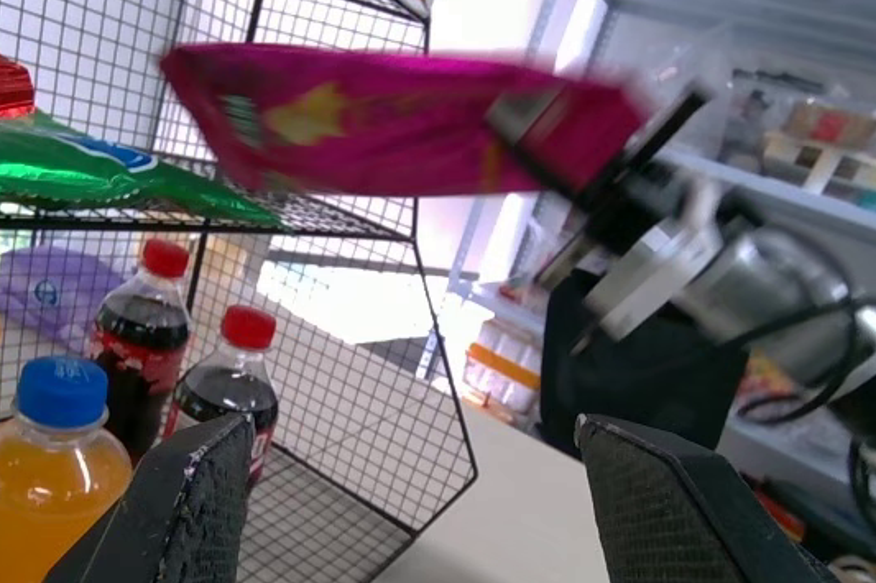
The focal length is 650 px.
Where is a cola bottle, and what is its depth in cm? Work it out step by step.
Position in the image: (138, 334)
Opposite edges: (90, 333), (181, 361)
Size in pixels = √((181 − 90)² + (361 − 333)²) = 95 px
True size ≈ 5.5 cm
Depth = focal length × true size / size in pixels = 650 × 5.5 / 95 = 37.6 cm
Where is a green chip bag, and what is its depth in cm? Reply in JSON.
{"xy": [30, 160], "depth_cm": 17.5}
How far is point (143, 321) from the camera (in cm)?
38.2
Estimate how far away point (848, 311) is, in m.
0.317
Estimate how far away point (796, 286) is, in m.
0.316
